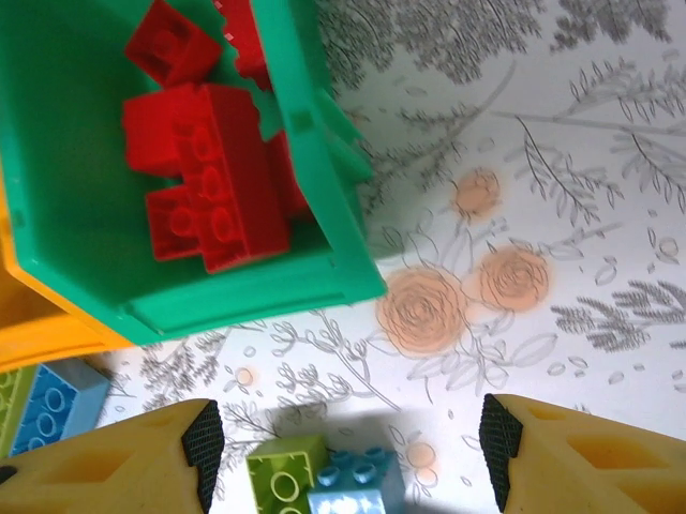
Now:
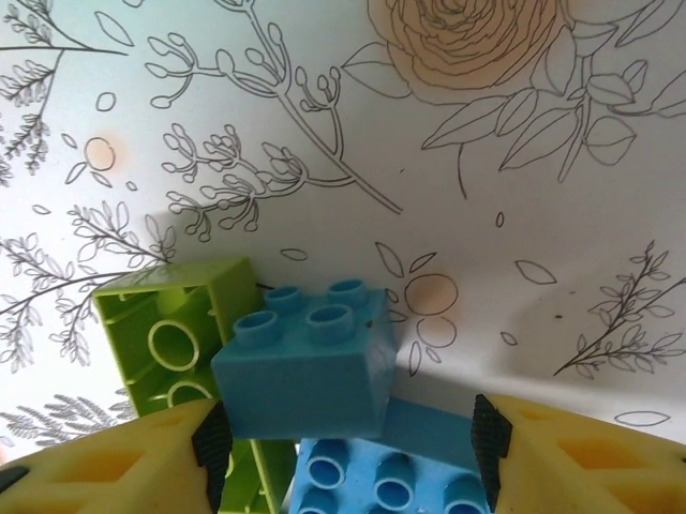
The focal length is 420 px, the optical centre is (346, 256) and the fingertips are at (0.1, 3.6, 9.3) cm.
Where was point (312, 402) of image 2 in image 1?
out of view
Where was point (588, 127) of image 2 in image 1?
[485, 370]
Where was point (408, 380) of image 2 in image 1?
[414, 508]
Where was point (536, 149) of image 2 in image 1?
[463, 380]
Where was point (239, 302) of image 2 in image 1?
[319, 461]
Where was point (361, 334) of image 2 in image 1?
[380, 480]
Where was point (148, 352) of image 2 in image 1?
[270, 490]
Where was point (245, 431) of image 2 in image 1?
out of view
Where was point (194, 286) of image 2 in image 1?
[298, 454]
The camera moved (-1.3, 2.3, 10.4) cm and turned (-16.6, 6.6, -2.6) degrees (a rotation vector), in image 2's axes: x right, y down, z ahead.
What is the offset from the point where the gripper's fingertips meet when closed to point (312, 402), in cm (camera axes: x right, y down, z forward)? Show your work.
In image 1: out of view, so can't triangulate
Estimated depth ≈ 8.2 cm
Right of the camera = (x − centre x) × depth / focal length = (312 − 346) × 8.2 / 420 = -0.7 cm
Down from the camera = (y − centre y) × depth / focal length = (402 − 256) × 8.2 / 420 = 2.9 cm
From the fingertips = (right, down, depth) − fingertips = (-0.7, 2.9, 8.2) − (0.1, 3.6, 9.3) = (-0.8, -0.7, -1.1) cm
Between the fingers? maybe
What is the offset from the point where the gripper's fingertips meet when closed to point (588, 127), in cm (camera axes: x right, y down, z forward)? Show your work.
In image 1: (485, 370)
Lens distortion: small
Without the rotation = (485, 370) rotated by (16.6, -6.6, 2.6) degrees = (427, 249)
Shift in x = 427 − 588 = -161 px
Pixels from centre = 427 − 346 = 81 px
Depth = (focal length × move right − pixels from centre × move ahead) / shift = (420 × (-1.3) − 81 × 10.4) / (-161) = (-546 − 842.4) / (-161) = -1388.4 / (-161) = 8.6 cm
Right of the camera = (x − centre x) × depth / focal length = (588 − 346) × 8.6 / 420 = 5.0 cm
Down from the camera = (y − centre y) × depth / focal length = (127 − 256) × 8.6 / 420 = -2.6 cm
From the fingertips = (right, down, depth) − fingertips = (5.0, -2.6, 8.6) − (0.1, 3.6, 9.3) = (4.9, -6.2, -0.7) cm
Between the fingers? no
